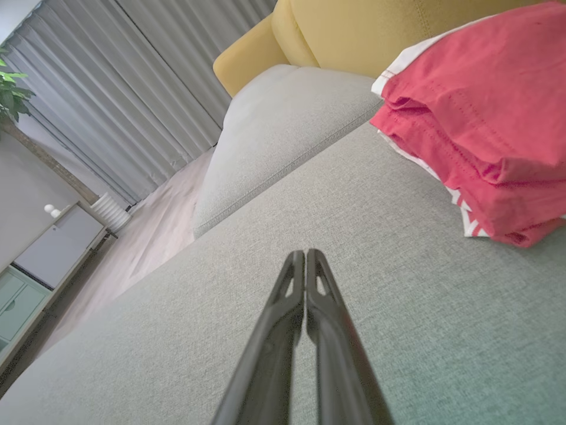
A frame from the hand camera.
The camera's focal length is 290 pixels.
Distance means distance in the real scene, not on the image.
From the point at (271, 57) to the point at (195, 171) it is 1.32 m.
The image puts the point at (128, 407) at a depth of 0.23 m.
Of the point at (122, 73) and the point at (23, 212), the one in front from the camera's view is the point at (23, 212).
